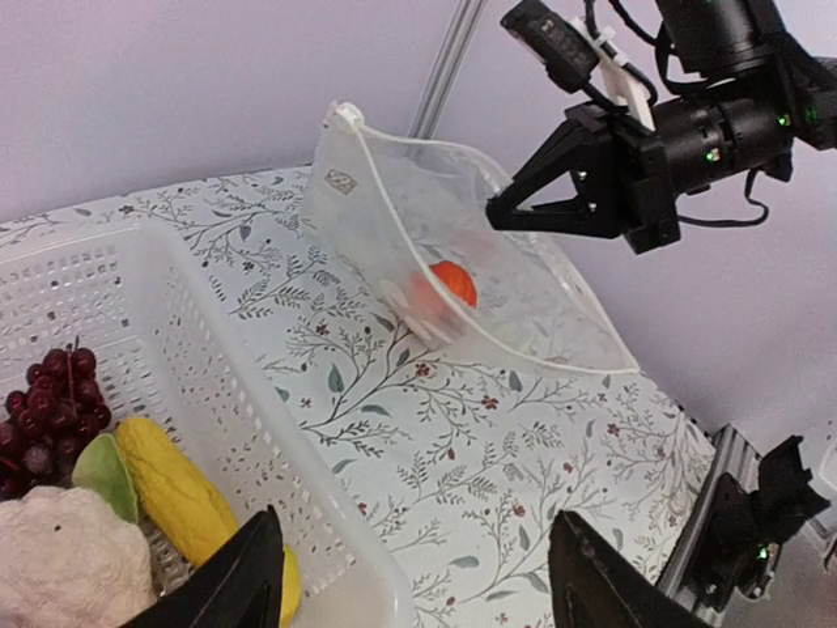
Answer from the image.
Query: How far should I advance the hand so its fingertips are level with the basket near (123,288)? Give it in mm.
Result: 232 mm
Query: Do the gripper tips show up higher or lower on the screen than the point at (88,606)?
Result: higher
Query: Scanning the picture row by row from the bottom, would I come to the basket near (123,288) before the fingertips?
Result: no
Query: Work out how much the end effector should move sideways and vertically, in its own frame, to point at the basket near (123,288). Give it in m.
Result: left 0.245 m, down 0.035 m
